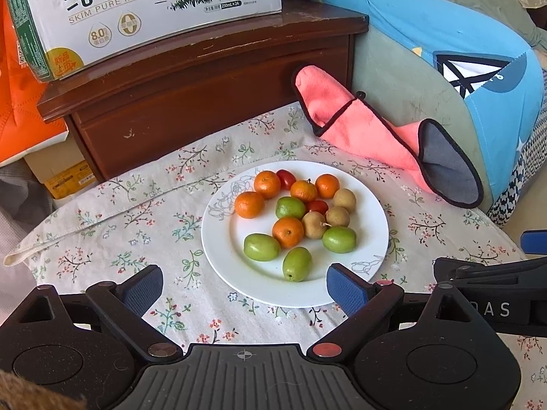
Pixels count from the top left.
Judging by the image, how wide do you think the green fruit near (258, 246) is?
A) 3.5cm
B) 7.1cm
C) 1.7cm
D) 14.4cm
A) 3.5cm
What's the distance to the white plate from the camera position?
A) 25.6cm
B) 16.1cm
A) 25.6cm
